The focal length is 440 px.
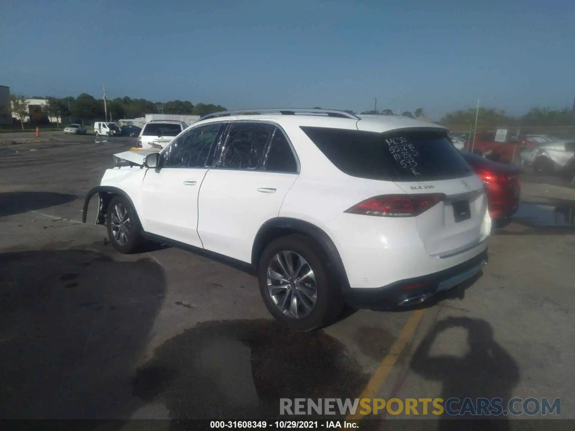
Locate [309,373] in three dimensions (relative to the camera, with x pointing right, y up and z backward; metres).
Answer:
(0.17, -1.21, -3.38)

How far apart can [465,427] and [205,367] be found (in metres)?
1.88

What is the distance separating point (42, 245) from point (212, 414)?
4838 mm

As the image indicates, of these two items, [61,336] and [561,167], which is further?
[561,167]

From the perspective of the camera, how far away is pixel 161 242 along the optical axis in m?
5.45

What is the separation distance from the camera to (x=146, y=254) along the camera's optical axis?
6121mm

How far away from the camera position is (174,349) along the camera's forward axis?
370 centimetres

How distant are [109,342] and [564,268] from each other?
5.58 metres

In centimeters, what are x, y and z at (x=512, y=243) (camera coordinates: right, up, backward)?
(355, -44, -698)

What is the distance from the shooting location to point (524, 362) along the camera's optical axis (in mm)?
3582

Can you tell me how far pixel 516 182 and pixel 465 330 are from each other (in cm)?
381

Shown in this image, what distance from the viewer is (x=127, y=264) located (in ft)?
18.7

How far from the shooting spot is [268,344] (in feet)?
12.5

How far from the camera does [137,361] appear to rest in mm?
3498

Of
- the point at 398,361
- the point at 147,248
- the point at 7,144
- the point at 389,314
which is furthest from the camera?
the point at 7,144

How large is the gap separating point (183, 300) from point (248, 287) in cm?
75

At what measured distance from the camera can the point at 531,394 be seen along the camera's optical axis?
3174 millimetres

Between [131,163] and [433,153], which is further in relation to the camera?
[131,163]

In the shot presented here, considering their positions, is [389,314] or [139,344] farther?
[389,314]

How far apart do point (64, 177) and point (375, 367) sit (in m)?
13.7

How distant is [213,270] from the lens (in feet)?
18.2

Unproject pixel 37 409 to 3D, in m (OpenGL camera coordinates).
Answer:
(-1.64, -1.28, -2.92)

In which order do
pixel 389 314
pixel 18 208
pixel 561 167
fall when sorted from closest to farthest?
1. pixel 389 314
2. pixel 18 208
3. pixel 561 167
